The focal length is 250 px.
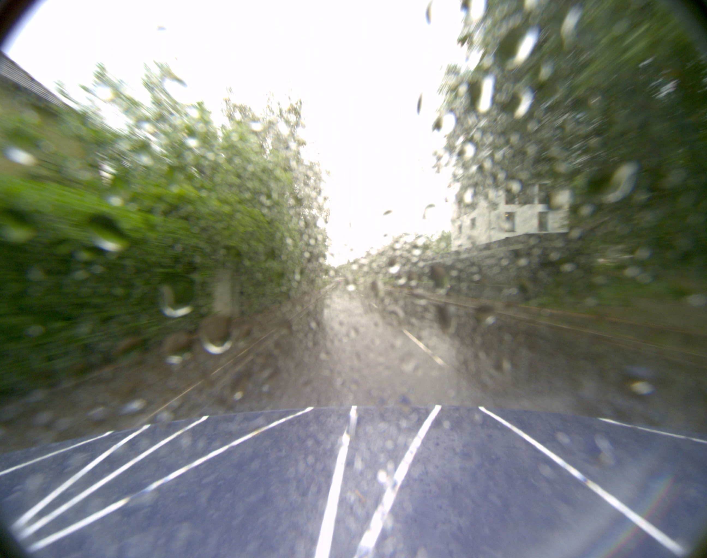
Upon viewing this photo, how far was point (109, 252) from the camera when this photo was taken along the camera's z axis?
389cm

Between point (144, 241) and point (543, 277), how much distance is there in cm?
1320

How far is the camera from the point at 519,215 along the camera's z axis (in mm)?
27393

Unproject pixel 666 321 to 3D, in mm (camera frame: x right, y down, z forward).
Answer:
(7230, 912, 5758)

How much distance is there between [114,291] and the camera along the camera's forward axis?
4.17m

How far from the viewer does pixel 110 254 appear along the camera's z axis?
3.96m

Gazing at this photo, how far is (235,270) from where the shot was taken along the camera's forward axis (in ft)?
30.8

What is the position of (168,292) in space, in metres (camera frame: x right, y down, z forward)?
(-3.98, 0.23, 5.32)

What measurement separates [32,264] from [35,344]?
1000 mm

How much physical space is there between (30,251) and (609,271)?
15.0 meters

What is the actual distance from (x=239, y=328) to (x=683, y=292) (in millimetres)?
12012

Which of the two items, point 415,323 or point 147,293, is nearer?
point 147,293

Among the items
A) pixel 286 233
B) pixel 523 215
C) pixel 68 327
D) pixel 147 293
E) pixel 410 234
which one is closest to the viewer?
pixel 68 327

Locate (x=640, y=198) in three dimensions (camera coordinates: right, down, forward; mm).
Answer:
(8268, -2411, 7182)

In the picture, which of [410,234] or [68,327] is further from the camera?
[410,234]

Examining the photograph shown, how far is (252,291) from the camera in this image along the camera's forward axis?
382 inches

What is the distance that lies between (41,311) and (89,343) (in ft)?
2.75

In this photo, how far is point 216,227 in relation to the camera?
750 cm

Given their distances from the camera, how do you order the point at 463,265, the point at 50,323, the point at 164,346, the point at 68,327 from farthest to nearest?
the point at 463,265 > the point at 164,346 > the point at 68,327 > the point at 50,323

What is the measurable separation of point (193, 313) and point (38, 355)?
3.14 metres

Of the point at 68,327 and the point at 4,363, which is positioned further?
the point at 68,327

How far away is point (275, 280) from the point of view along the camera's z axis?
495 inches

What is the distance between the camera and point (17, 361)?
116 inches
